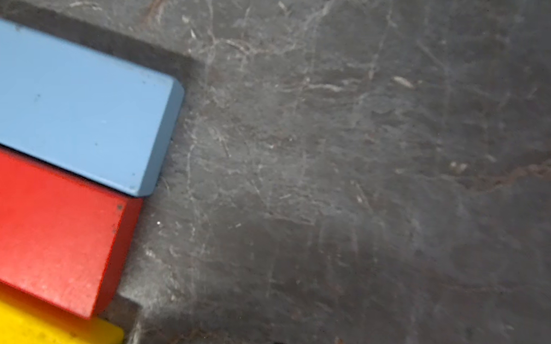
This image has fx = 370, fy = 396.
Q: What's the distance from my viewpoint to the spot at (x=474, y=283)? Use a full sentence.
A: The camera is separated from the spot at (x=474, y=283) by 10.4cm.
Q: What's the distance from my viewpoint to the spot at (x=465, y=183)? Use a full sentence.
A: The camera is separated from the spot at (x=465, y=183) by 10.4cm.
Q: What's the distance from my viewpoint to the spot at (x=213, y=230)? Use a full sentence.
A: The camera is separated from the spot at (x=213, y=230) by 9.9cm.
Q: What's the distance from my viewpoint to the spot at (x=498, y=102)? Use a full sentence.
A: The camera is separated from the spot at (x=498, y=102) by 10.6cm.
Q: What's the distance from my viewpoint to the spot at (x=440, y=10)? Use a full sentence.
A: The camera is separated from the spot at (x=440, y=10) by 10.5cm.
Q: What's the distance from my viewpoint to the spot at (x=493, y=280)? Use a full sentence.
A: The camera is separated from the spot at (x=493, y=280) by 10.4cm.
